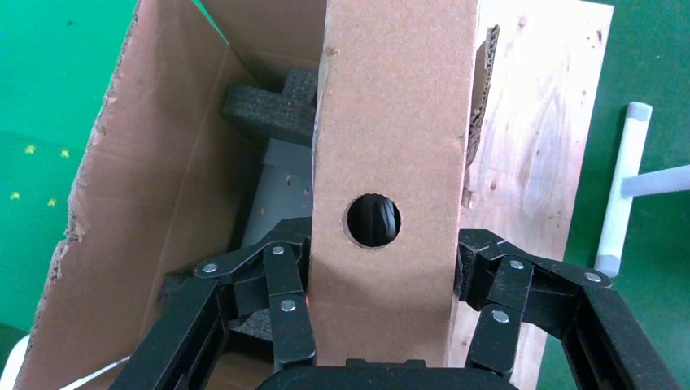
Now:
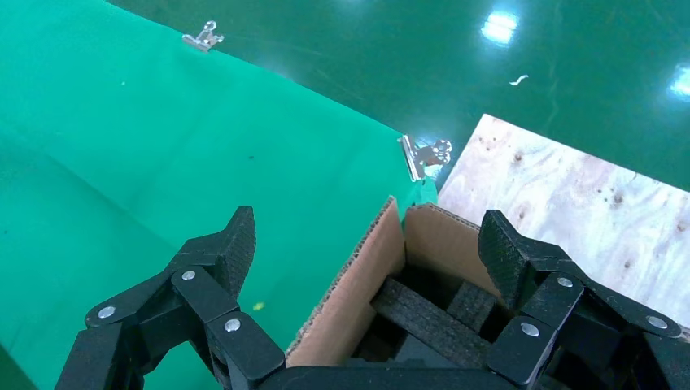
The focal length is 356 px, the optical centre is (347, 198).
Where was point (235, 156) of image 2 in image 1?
[52, 26]
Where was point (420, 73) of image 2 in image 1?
out of view
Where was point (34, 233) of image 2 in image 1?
out of view
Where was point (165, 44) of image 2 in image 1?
out of view
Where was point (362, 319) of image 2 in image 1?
[218, 130]
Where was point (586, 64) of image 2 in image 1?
out of view
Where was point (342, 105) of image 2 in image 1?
out of view
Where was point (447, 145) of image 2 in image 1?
out of view
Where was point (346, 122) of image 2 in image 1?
out of view
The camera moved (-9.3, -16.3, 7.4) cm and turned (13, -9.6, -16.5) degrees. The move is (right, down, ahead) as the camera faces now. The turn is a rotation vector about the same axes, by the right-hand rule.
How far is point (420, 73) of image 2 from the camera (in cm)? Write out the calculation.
In image 1: out of view, so can't triangulate
Estimated depth ≈ 55.8 cm
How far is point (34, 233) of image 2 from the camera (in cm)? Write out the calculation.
In image 1: out of view, so can't triangulate
Estimated depth ≈ 61.6 cm
